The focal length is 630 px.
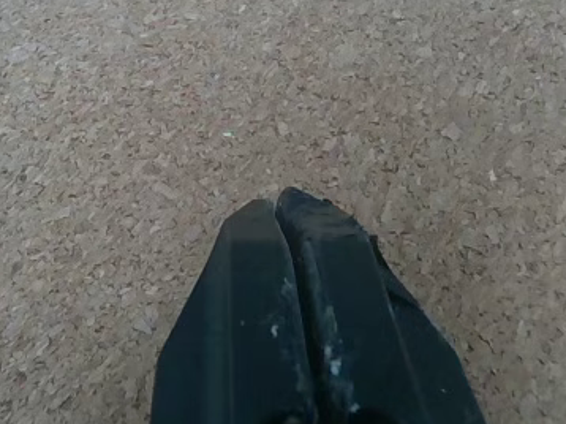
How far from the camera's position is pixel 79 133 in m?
0.121

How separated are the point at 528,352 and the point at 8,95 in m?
0.111

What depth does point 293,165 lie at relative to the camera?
0.373 ft

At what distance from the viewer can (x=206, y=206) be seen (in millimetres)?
110

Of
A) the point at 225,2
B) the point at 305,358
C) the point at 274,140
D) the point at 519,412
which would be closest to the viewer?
the point at 305,358

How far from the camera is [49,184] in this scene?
11.4 centimetres

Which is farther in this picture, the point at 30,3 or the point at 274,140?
the point at 30,3

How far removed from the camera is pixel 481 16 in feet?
0.433

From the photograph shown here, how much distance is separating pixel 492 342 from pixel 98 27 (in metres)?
0.105

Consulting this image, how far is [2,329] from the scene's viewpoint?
0.325 ft

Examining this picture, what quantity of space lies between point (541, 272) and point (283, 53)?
0.216ft

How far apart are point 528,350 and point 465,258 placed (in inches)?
0.64

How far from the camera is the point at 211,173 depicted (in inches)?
4.47

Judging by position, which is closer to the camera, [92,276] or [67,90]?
[92,276]

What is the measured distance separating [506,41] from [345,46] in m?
0.033

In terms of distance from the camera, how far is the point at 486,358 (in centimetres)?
9.3

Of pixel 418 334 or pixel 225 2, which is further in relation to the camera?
pixel 225 2

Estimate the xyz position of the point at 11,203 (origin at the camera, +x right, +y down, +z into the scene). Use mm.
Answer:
(-51, -1, 113)

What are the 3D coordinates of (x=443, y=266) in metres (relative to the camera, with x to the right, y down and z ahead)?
(0.025, 0.009, 0.102)

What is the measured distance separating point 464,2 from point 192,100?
63 millimetres

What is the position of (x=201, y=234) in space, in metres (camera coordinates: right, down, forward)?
(-0.014, 0.004, 0.107)

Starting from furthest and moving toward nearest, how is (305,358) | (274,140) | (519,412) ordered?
(274,140) > (519,412) > (305,358)

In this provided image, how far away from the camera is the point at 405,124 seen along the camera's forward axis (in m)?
0.117
